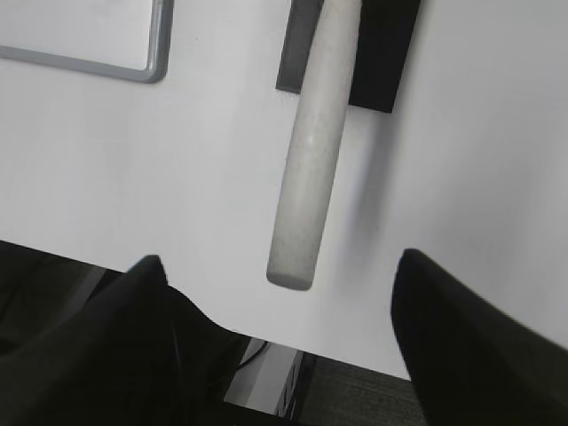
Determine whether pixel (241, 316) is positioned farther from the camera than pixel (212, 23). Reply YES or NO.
YES.

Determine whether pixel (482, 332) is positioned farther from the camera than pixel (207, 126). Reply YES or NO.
NO.

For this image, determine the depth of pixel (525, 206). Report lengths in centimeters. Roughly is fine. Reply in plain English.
The estimated depth of pixel (525, 206) from the camera is 29 cm.

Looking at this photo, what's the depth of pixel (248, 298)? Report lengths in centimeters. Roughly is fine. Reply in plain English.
The camera sees pixel (248, 298) at a depth of 33 cm.

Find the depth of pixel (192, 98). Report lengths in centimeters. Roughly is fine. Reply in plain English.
Pixel (192, 98) appears at a camera distance of 30 cm.

